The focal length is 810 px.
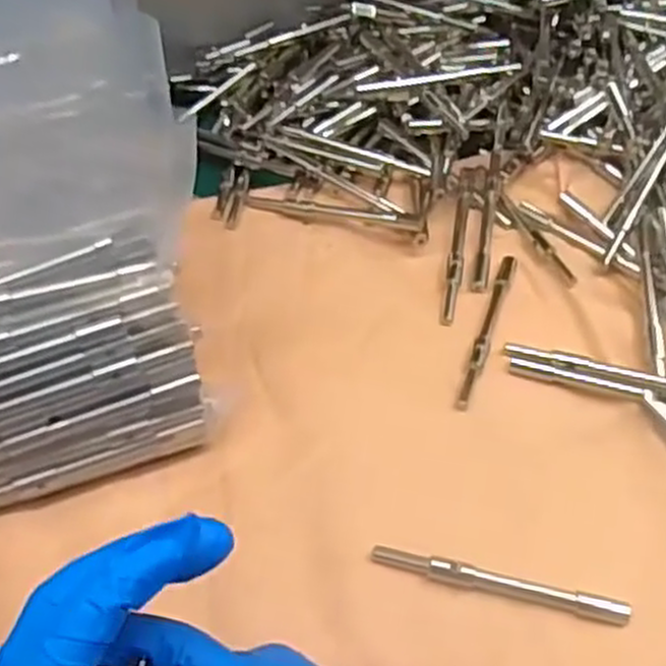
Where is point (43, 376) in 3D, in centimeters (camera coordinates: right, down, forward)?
(-12.2, 1.8, 34.4)

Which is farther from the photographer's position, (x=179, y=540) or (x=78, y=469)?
(x=78, y=469)

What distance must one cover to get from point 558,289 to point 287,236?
164 mm

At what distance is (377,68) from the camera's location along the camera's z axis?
550mm

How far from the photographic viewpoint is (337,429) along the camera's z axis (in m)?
0.408

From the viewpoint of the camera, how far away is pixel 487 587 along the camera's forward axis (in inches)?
13.78

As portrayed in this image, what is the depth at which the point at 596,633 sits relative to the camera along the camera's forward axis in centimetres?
34.2

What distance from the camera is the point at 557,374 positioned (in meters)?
0.425

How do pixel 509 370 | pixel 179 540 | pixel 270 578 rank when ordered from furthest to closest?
pixel 509 370 > pixel 270 578 > pixel 179 540

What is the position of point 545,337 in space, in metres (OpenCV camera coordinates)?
(0.117, 0.002, 0.445)

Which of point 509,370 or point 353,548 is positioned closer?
point 353,548

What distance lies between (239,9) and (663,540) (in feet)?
1.495

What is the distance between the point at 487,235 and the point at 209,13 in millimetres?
264

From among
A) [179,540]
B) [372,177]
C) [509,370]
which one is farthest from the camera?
[372,177]

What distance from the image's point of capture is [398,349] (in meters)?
0.440

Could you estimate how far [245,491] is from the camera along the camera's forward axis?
0.384m

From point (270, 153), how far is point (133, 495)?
0.810 ft

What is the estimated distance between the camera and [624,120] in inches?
19.43

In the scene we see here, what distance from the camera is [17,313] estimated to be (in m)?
0.350

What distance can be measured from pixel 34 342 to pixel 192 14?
1.075 ft

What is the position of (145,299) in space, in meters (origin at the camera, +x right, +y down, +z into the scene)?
(-0.081, -0.015, 0.356)

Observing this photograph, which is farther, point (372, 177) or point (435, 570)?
point (372, 177)

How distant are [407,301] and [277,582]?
18.0cm
